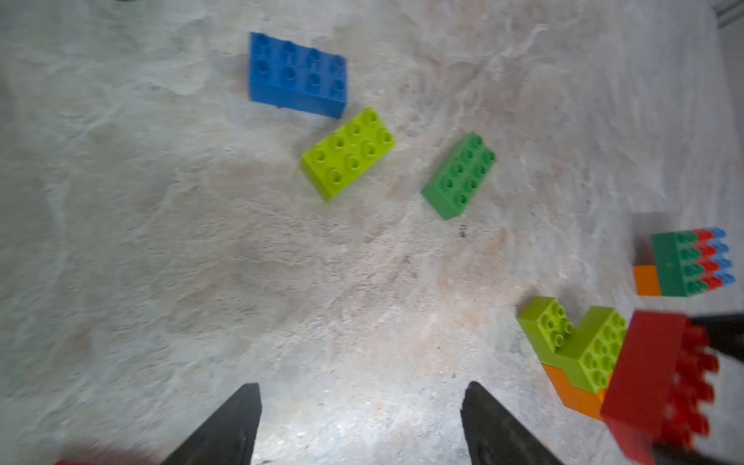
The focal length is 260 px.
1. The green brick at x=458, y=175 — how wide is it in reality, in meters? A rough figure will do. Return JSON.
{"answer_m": 0.03}
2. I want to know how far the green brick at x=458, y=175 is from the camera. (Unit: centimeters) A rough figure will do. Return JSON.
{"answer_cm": 20}
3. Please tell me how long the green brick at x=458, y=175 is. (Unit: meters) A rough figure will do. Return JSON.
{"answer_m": 0.07}
